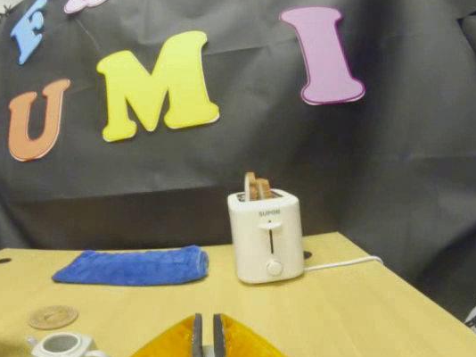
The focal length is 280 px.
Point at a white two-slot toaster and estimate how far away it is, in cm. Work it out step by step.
Position in the image: (263, 218)
Edge pixels: (231, 239), (301, 232)
Span in pixels = √((301 - 231)² + (239 - 232)²) = 70 px
Actual span ≈ 12.3 cm
Depth = focal length × actual span / span in pixels = 280 × 12.3 / 70 = 49.2 cm
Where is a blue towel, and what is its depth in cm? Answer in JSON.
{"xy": [151, 267], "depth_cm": 58.9}
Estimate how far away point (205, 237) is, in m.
0.737
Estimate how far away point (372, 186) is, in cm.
60.6
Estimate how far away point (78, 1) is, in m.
0.796
